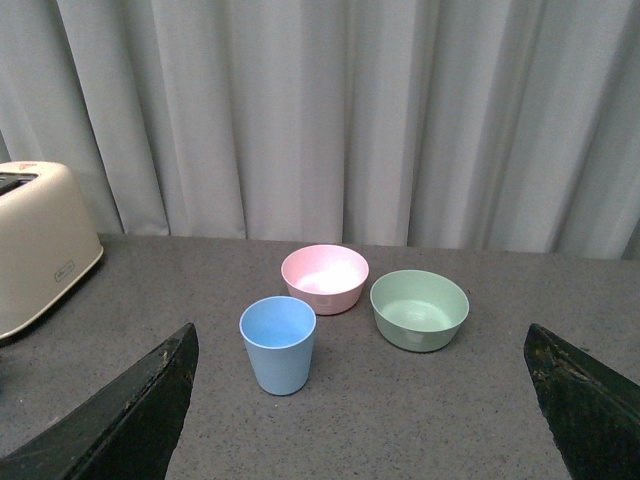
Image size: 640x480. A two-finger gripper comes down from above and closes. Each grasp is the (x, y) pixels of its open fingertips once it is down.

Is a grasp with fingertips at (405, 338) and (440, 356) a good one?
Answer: No

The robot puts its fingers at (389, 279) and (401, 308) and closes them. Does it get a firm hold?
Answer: Yes

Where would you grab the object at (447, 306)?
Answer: [[431, 328], [484, 335]]

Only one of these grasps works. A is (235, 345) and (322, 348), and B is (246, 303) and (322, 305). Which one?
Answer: A

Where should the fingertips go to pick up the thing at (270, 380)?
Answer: [[235, 345], [321, 336]]

